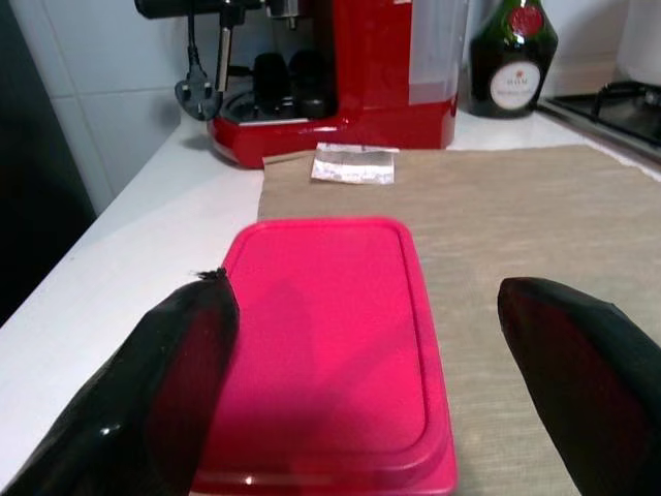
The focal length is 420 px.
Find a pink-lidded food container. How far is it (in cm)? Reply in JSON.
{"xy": [332, 407], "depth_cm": 9.6}
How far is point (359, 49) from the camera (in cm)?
36.8
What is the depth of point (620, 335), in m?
0.066
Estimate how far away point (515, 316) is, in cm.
9.3
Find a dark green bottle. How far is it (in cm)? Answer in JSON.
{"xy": [512, 49], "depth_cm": 47.9}
